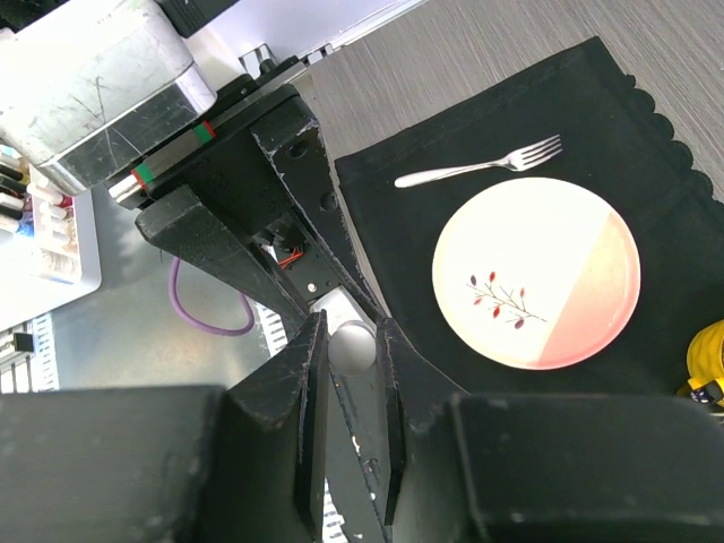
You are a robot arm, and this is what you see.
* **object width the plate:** 207 millimeters
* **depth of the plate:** 472 millimeters
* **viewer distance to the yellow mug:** 372 millimeters
